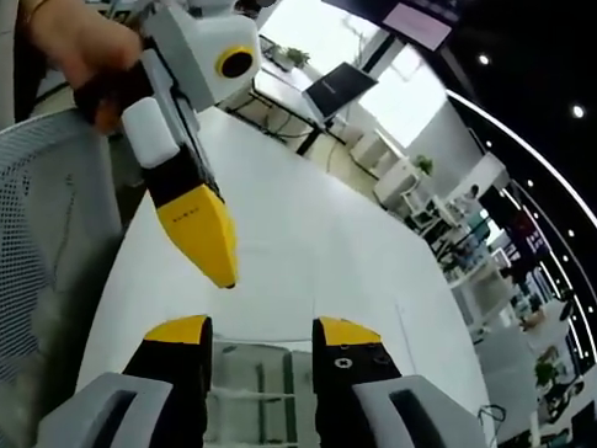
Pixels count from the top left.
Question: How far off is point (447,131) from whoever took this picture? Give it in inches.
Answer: About 193 in.

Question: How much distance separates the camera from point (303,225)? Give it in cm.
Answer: About 53 cm.

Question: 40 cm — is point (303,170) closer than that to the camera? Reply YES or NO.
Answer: NO.

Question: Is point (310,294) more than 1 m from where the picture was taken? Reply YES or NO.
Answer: NO.

